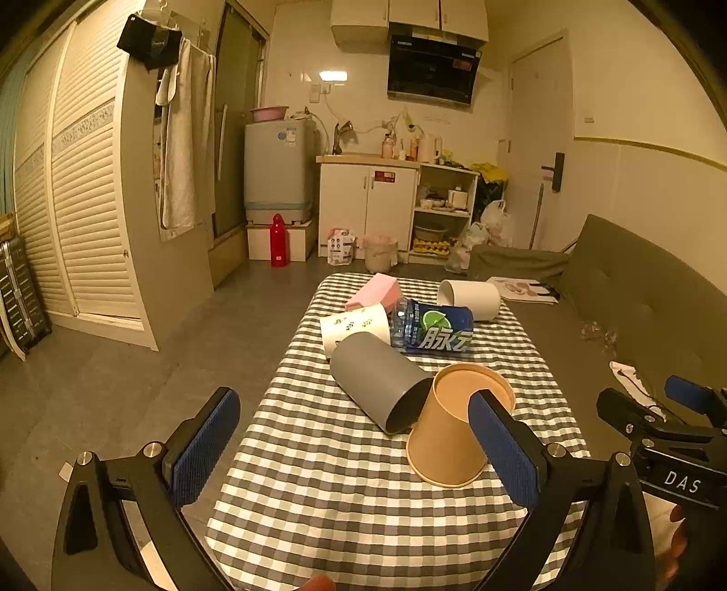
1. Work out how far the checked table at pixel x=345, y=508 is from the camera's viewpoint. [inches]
7.5 in
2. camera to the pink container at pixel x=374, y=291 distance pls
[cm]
43.3 cm
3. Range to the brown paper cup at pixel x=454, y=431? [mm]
186 mm
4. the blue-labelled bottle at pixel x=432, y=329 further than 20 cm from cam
yes
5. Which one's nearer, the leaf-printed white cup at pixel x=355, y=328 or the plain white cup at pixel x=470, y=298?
the leaf-printed white cup
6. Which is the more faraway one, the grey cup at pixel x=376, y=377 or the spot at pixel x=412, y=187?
the spot at pixel x=412, y=187
